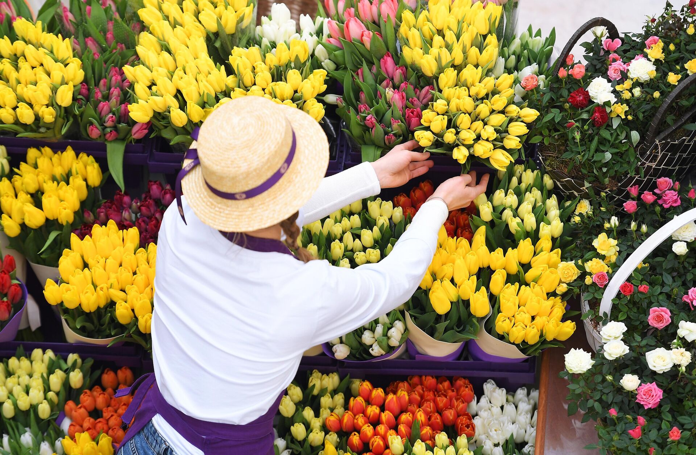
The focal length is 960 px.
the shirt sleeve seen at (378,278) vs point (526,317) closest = the shirt sleeve seen at (378,278)
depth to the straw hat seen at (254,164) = 1.92 m
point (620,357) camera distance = 2.37 m
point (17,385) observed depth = 2.71 m
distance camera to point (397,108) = 2.65 m
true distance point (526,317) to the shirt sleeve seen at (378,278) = 0.57 m
